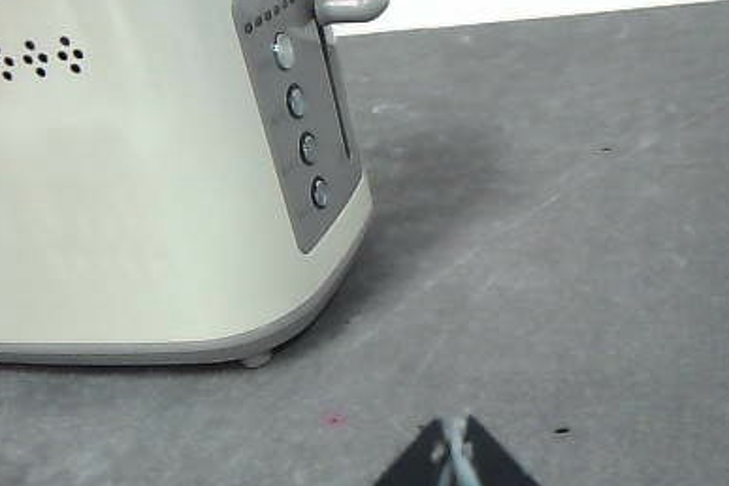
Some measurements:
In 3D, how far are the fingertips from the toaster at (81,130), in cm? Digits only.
23.7
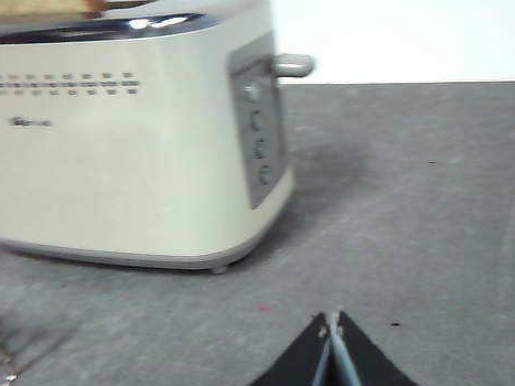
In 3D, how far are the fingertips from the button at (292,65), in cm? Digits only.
27.2
